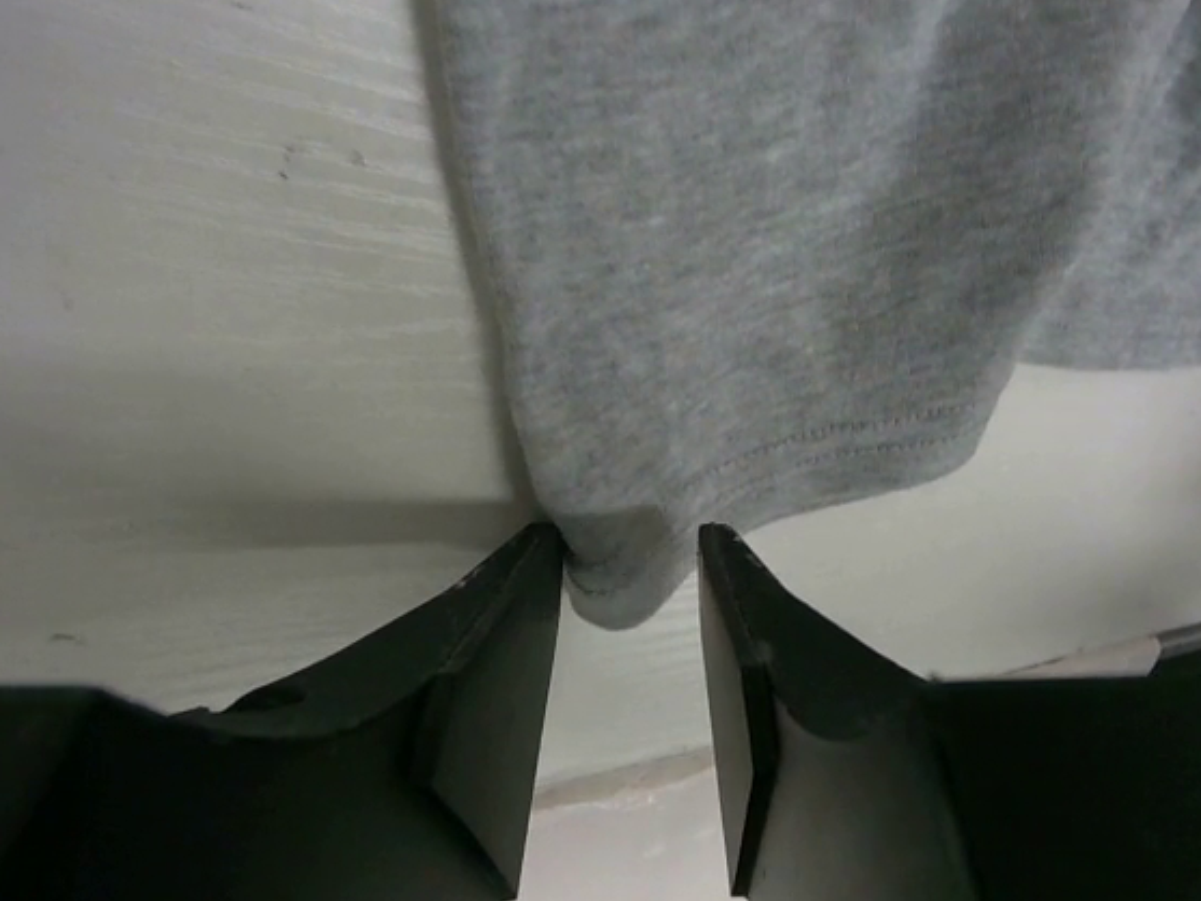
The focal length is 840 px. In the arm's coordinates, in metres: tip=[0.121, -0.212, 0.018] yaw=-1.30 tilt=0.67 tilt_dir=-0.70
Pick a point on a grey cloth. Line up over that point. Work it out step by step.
Grey cloth: at (807, 175)
Where the gripper would land: (609, 527)
Gap right in the picture ~ 0.041 m
Gap up in the picture ~ 0.058 m
Picture right, in the arm's axes = (cos(yaw), sin(yaw)) = (cos(-1.30), sin(-1.30)) = (0.267, -0.964)
Picture up, in the arm's axes = (-sin(yaw), cos(yaw)) = (0.964, 0.267)
Move = gap right * picture right + gap up * picture up = 0.041 * (0.267, -0.964) + 0.058 * (0.964, 0.267) = (0.067, -0.024) m
Goal = tip + move = (0.121, -0.212) + (0.067, -0.024) = (0.188, -0.236) m
Distance to move = sqrt(0.067**2 + (-0.024)**2) = 0.071 m
Lined up to begin with (within 0.02 m)? 0.071 >= 0.02, so no
